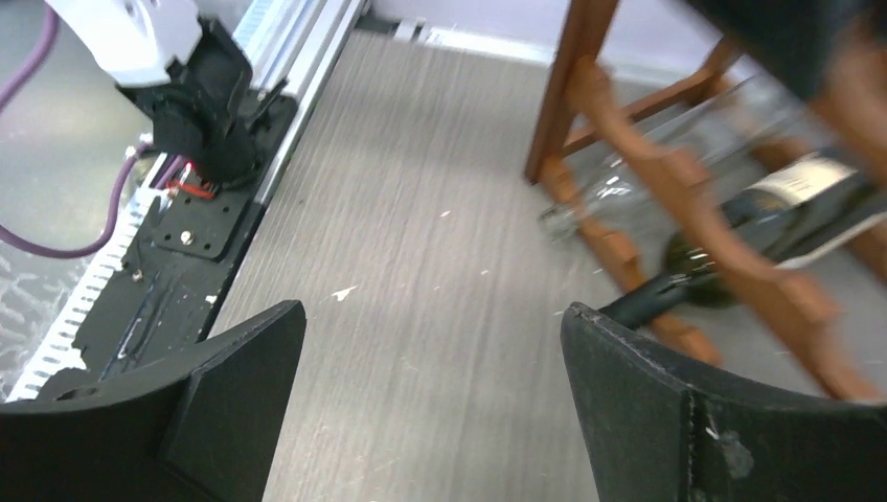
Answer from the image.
To slide the wine bottle at (x=814, y=204) to the nearest side edge of the photo, which way should it move, left or right?
right
For the wine rack at (x=780, y=293) to come late in a sideways sweep across the picture, which side should the sweep start on, right or left?
left
Seen through the front of a slide of this image, which side holds the wine rack at (x=780, y=293), left or right?
right
